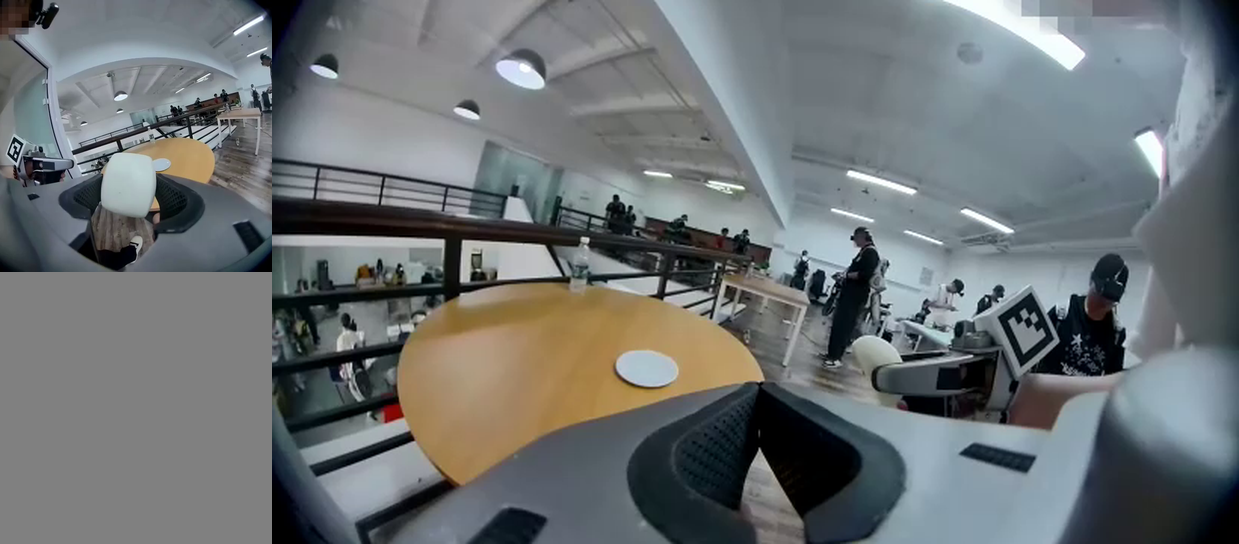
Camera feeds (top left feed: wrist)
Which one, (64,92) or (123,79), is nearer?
(64,92)

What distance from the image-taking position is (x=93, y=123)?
568.3 cm

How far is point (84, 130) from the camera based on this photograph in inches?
220.24

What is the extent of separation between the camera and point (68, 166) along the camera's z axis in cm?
16.0

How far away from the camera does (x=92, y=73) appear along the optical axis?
3.492 ft

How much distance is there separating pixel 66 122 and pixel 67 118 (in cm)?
22.4

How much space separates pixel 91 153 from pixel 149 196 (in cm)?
643.7

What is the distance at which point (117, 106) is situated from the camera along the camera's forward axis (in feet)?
19.305

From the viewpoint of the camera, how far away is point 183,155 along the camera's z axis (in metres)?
0.579

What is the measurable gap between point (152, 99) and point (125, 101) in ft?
7.407

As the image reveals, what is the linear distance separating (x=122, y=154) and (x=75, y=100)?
508.9 cm

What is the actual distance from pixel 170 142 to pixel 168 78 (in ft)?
18.465

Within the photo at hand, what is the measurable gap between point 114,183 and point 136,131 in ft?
3.739

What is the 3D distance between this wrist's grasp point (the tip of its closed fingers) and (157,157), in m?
0.640

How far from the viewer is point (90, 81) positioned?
2.740 meters

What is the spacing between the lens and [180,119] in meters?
1.357

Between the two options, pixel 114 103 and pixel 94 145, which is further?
pixel 114 103

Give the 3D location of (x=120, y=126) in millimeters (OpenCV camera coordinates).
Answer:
(-1176, -727, 6154)

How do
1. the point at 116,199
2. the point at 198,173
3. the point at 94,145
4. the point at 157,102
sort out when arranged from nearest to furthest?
the point at 116,199
the point at 198,173
the point at 94,145
the point at 157,102

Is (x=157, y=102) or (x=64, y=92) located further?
(x=157, y=102)

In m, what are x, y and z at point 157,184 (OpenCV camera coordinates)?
(0.024, 0.054, 0.081)

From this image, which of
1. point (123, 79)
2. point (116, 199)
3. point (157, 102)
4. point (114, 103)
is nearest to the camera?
point (116, 199)

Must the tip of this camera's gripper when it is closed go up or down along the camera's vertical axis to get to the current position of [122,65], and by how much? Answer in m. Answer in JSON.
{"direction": "up", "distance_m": 1.295}

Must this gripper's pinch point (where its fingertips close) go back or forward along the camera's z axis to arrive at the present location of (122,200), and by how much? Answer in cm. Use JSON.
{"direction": "back", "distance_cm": 4.0}

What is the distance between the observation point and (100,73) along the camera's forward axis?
1117 mm

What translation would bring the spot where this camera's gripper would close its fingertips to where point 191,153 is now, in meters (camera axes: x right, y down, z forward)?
(0.445, 0.083, 0.450)

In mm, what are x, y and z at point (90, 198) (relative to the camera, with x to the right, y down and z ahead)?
(-43, 61, 60)
